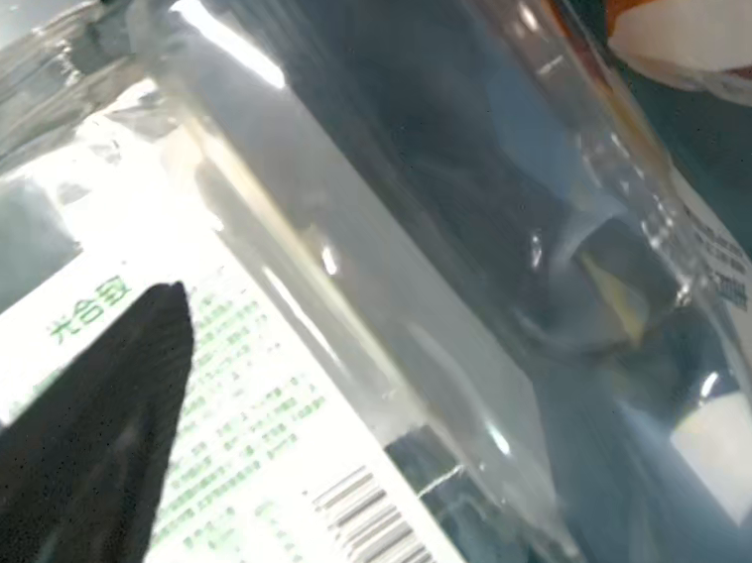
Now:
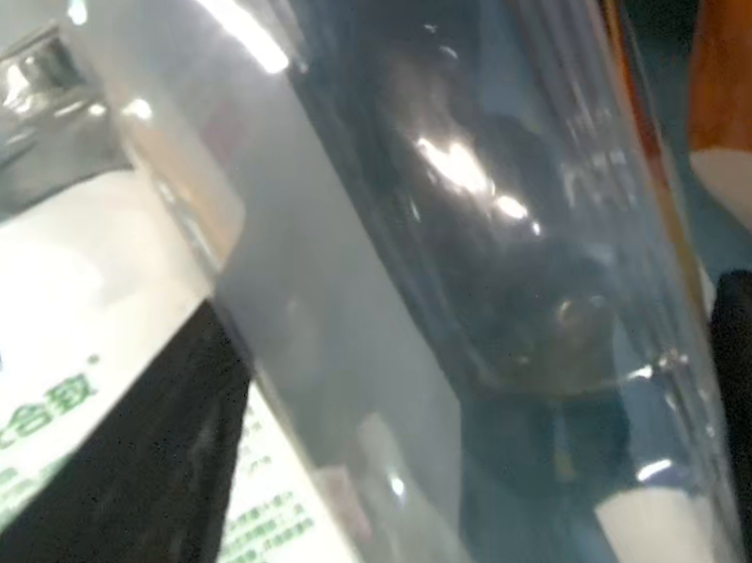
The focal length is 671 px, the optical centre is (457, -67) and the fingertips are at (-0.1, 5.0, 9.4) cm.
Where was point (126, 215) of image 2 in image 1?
[160, 136]
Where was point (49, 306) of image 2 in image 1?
[110, 202]
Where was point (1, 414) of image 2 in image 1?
[68, 307]
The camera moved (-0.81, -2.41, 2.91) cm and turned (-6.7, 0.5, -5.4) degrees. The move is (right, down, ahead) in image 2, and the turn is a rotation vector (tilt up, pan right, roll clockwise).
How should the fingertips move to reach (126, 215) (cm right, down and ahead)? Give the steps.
Same point in image 1: (160, 136)
Lens distortion: small
Corrected for the turn = (160, 136) rotated by (6.7, -0.5, 5.4) degrees = (147, 26)
Shift in y = 26 - 215 = -189 px
Pixels from centre = 26 - (-67) = 93 px
Depth = (focal length · move down - pixels from centre · move ahead) / shift = (671 · (-2.41) - 93 · 2.91) / (-189) = (-1617.11 - 270.63) / (-189) = -1887.74 / (-189) = 10.0 cm
Right of the camera ≈ -4.9 cm
Down from the camera ≈ 4.0 cm
From the fingertips = (right, down, depth) - fingertips = (-4.9, 4.0, 10.0) - (-0.1, 5.0, 9.4) = (-4.8, -1.0, 0.6) cm
Between the fingers? maybe
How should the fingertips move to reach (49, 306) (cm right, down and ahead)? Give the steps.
Same point in image 1: (110, 202)
Lens distortion: small
Corrected for the turn = (110, 202) rotated by (6.7, -0.5, 5.4) degrees = (96, 83)
Shift in y = 83 - 306 = -223 px
Pixels from centre = 83 - (-67) = 150 px
Depth = (focal length · move down - pixels from centre · move ahead) / shift = (671 · (-2.41) - 150 · 2.91) / (-223) = (-1617.11 - 436.5) / (-223) = -2053.61 / (-223) = 9.2 cm
Right of the camera ≈ -5.6 cm
Down from the camera ≈ 4.8 cm
From the fingertips = (right, down, depth) - fingertips = (-5.6, 4.8, 9.2) - (-0.1, 5.0, 9.4) = (-5.5, -0.2, -0.2) cm
Between the fingers? no
